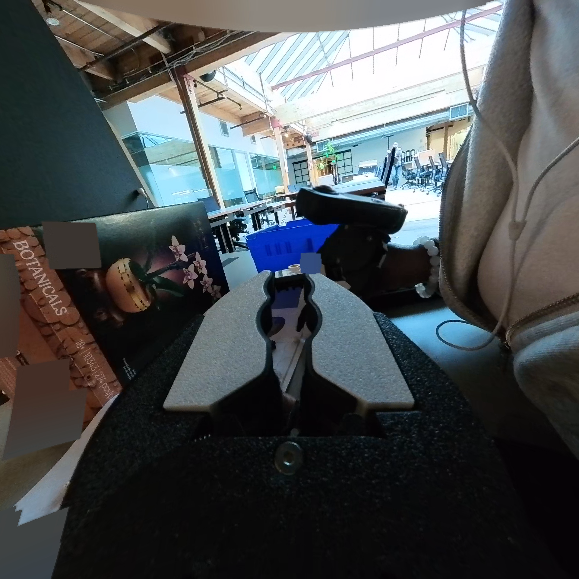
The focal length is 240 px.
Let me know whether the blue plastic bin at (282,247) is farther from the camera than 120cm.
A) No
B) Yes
A) No
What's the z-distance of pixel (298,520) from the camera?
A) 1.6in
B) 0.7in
A) 1.6in
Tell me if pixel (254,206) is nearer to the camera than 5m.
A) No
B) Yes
B) Yes
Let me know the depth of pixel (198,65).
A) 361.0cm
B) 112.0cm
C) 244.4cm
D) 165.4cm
A) 361.0cm
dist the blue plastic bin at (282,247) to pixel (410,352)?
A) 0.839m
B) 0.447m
B) 0.447m
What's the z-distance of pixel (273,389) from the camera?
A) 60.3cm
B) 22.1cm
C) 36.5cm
B) 22.1cm
